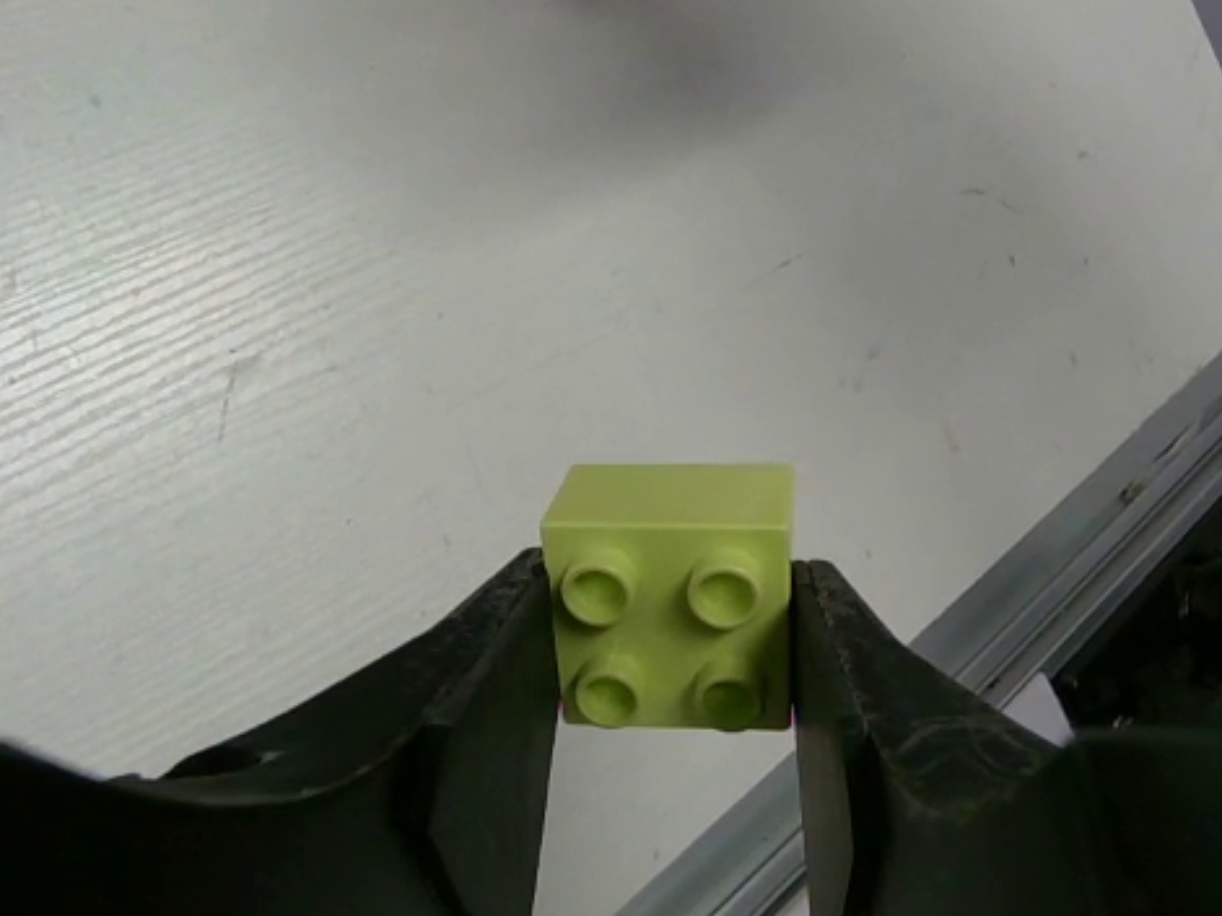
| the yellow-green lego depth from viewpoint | 13 centimetres |
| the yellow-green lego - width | 3 centimetres |
